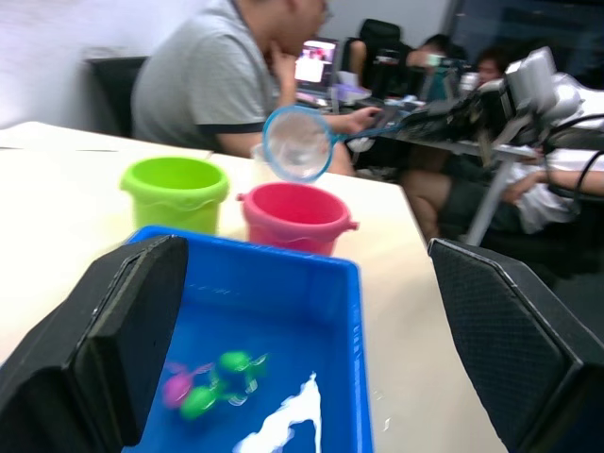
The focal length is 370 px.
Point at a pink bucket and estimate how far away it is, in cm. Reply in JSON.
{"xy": [315, 212], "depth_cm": 43.4}
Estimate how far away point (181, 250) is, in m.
0.093
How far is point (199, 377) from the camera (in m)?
0.271
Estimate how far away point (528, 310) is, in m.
0.063
